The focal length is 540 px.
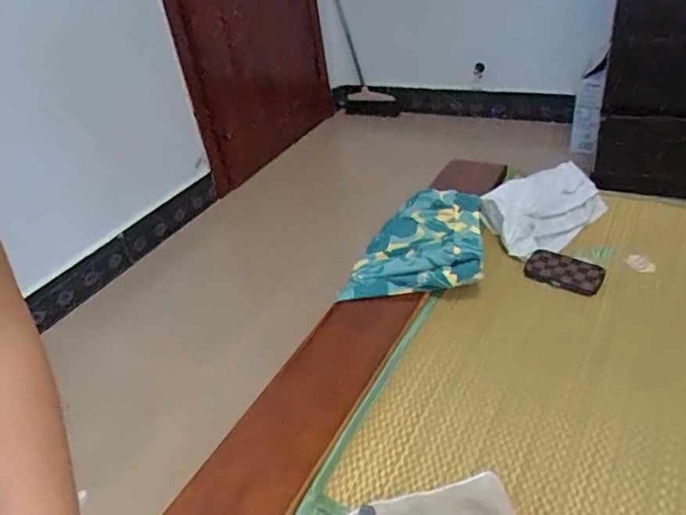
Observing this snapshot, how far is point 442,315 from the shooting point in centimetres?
73.3

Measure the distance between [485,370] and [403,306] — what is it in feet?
0.458

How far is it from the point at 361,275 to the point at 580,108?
1318 millimetres

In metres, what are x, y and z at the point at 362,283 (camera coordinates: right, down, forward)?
(0.028, 0.038, 0.781)

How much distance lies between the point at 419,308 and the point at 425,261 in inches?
3.01

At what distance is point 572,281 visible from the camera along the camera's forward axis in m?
0.773

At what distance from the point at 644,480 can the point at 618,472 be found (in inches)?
0.96

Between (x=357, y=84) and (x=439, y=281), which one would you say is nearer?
(x=439, y=281)

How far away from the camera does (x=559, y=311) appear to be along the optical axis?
0.745 m

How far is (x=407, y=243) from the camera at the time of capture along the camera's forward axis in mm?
820

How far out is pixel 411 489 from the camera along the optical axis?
0.561 metres

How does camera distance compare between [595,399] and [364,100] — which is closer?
[595,399]

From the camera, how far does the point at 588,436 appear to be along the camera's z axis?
1.925 feet

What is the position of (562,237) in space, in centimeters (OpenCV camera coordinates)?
(34.8, -3.2, 86.0)

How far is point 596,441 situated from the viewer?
1.908ft

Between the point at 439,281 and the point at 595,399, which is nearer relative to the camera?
the point at 595,399

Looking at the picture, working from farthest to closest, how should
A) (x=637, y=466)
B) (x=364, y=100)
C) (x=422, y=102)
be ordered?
(x=364, y=100) → (x=422, y=102) → (x=637, y=466)

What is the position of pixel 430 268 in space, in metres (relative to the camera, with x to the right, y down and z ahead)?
(0.124, 0.015, 0.766)

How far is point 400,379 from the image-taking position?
66.6 centimetres

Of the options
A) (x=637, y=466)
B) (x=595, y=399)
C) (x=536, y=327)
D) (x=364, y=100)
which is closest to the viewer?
(x=637, y=466)

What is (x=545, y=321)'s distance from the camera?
729mm

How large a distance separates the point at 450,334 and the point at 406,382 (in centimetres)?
9.7

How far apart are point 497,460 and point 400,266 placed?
302 millimetres
